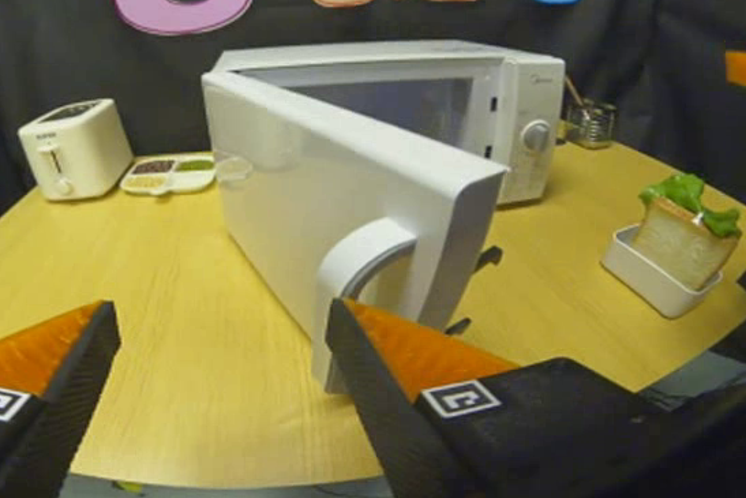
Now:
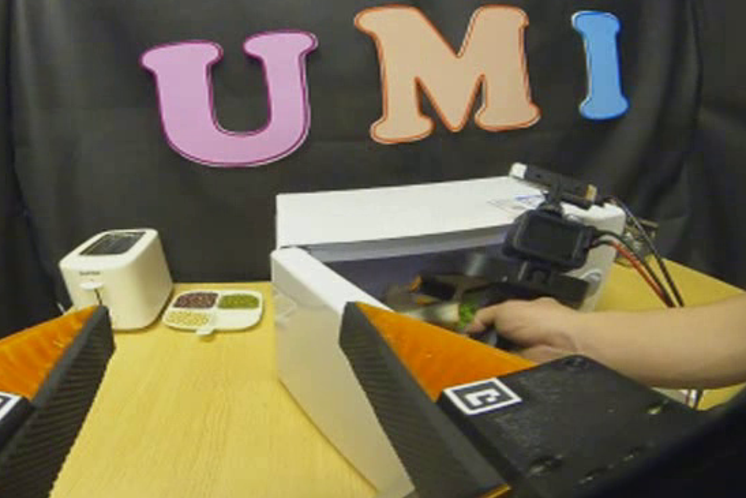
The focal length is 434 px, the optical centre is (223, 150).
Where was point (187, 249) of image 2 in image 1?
[143, 116]
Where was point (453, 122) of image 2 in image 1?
out of view
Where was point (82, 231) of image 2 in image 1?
[41, 101]
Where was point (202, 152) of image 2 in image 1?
[152, 22]
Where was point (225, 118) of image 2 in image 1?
out of view
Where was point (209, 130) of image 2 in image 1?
[158, 1]
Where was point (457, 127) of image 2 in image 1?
out of view
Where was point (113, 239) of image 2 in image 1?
[72, 110]
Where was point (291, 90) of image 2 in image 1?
out of view
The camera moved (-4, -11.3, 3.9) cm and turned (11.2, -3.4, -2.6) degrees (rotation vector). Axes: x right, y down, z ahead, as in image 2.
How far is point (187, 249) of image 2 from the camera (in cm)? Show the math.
In image 1: (143, 116)
Lens distortion: too large to triangulate
Depth ≈ 80.7 cm
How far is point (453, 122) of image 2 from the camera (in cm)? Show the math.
In image 1: out of view, so can't triangulate
Depth ≈ 72.1 cm
